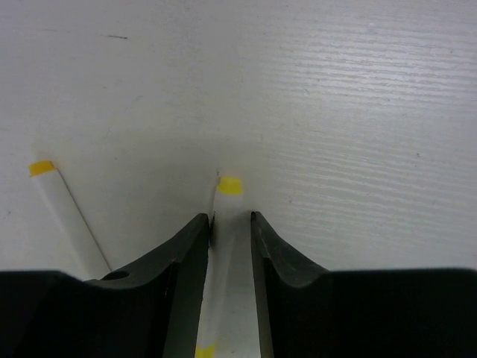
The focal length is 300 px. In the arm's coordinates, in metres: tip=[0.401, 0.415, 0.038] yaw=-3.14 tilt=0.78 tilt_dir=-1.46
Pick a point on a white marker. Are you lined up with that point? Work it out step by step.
White marker: at (47, 178)
Spot straight below the gripper: (229, 218)
Gap right in the image: about -0.095 m
Gap up in the image: about 0.021 m
Image right, in the arm's axes = (cos(yaw), sin(yaw)) = (cos(-3.14), sin(-3.14)) = (-1.000, -0.002)
Image up, in the arm's axes = (-sin(yaw), cos(yaw)) = (0.002, -1.000)
Move = gap right * image right + gap up * image up = -0.095 * (-1.000, -0.002) + 0.021 * (0.002, -1.000) = (0.095, -0.021) m
Goal = tip + move = (0.401, 0.415) + (0.095, -0.021) = (0.496, 0.394) m
Distance to move = sqrt(0.095^2 + (-0.021)^2) = 0.097 m
Lined up (within 0.02 m)? 0.097 >= 0.02, so no
